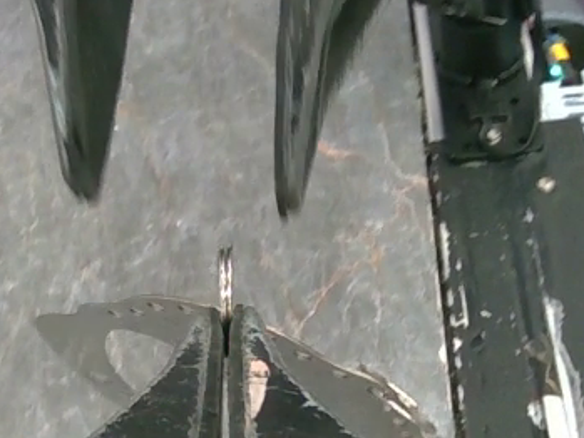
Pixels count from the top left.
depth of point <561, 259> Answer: 49.2 cm
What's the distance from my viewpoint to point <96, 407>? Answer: 48.7 cm
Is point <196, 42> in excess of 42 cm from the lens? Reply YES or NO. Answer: YES
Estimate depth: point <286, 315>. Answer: 50.6 cm
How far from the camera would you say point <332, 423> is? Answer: 8.8 cm
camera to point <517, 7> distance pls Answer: 50.6 cm
